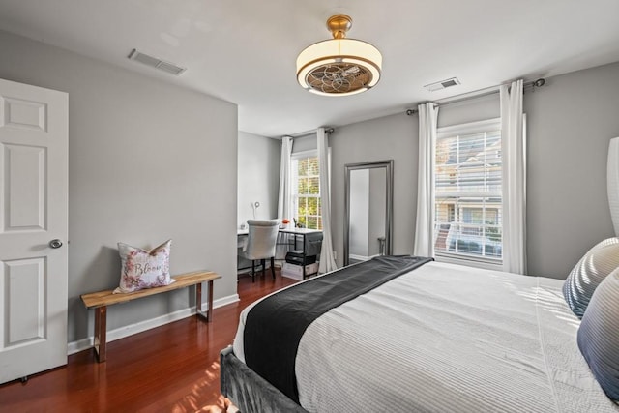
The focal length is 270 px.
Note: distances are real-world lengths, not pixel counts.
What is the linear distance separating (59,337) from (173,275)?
99 cm

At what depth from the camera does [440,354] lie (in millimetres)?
1092

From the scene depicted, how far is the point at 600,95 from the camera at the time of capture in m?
2.48

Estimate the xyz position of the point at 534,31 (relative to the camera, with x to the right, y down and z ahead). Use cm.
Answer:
(166, -129, 200)

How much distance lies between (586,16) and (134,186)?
12.7 feet

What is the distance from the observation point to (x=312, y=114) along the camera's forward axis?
13.0 feet

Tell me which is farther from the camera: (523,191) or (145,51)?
(523,191)

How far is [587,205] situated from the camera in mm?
2529

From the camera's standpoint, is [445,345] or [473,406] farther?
[445,345]

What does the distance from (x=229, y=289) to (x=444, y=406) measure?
3043 millimetres

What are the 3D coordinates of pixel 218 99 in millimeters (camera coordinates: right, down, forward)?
(-1115, -1309, 3312)

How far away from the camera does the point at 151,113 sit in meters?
2.78

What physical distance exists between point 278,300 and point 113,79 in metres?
2.57

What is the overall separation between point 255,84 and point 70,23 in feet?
4.93

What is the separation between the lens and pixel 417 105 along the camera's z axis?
3.52 m

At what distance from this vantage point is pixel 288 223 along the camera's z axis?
5.16 meters

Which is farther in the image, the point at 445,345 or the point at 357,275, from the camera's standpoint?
the point at 357,275

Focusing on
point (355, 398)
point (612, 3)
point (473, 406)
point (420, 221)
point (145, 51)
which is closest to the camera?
point (473, 406)

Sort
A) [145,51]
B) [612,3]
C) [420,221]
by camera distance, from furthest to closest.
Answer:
[420,221]
[145,51]
[612,3]

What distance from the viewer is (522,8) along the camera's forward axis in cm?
177

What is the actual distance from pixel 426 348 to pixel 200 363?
73.8 inches

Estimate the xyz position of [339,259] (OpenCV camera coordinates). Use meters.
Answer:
(0.51, 0.89, 4.53)

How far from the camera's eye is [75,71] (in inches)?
91.9
